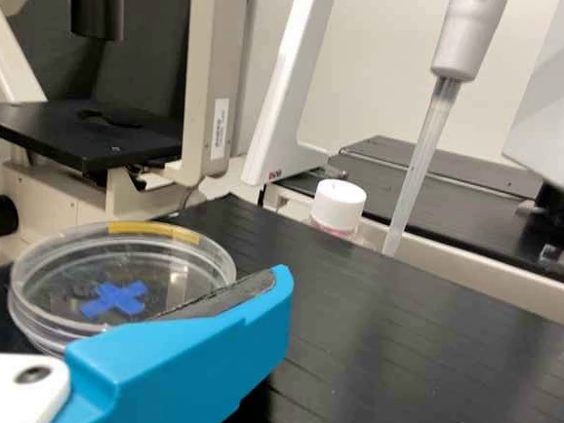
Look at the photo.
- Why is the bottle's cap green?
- It isn't green; the cap is white.
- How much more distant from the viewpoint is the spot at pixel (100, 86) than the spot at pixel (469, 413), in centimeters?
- The spot at pixel (100, 86) is farther by 92.4 cm.
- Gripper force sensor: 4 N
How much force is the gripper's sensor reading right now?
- The gripper's force sensor reads 4 N.
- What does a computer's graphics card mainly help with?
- Drawing images on the screen
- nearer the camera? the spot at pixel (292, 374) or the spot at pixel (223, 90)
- Closer: the spot at pixel (292, 374)
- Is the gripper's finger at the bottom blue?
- Yes, it's bright blue.
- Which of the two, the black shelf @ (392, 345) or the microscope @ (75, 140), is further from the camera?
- I'd go with the microscope.
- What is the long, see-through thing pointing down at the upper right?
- A clear pipette
